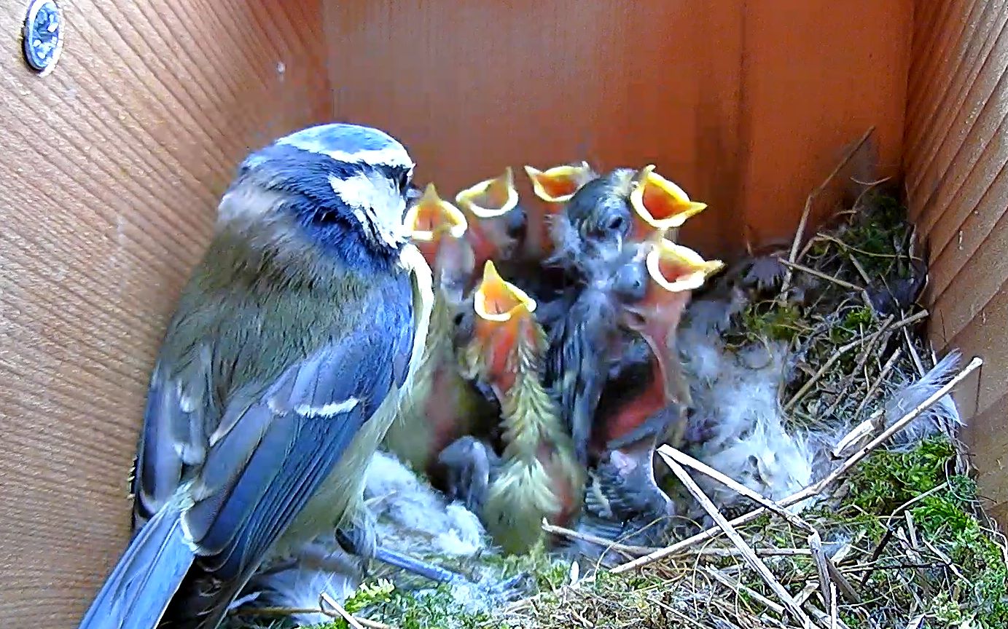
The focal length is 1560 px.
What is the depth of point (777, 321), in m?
0.309
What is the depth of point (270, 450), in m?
0.251
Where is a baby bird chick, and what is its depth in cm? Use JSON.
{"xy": [436, 368], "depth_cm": 29.3}
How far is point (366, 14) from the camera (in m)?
0.306
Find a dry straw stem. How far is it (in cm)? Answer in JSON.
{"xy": [813, 487], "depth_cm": 24.5}
